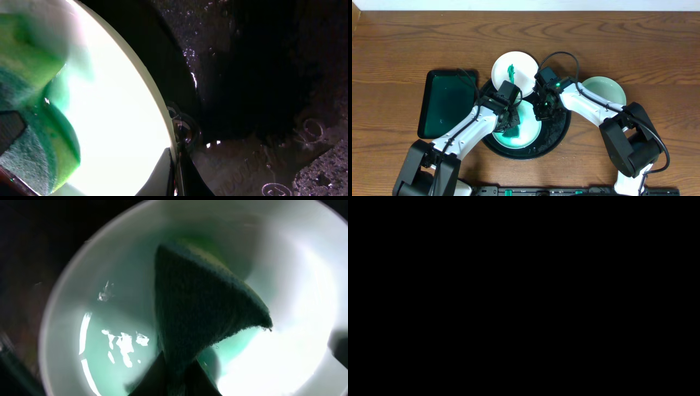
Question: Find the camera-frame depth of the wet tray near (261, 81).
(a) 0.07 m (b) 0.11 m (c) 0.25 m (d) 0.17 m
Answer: (a) 0.07 m

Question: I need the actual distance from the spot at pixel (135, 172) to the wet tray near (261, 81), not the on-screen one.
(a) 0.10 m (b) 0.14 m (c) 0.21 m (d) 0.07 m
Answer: (a) 0.10 m

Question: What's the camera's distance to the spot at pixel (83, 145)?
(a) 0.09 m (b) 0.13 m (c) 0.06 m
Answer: (b) 0.13 m

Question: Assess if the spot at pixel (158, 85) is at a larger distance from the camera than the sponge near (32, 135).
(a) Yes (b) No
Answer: (b) No

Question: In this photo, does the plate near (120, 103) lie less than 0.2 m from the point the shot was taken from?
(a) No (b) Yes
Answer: (b) Yes

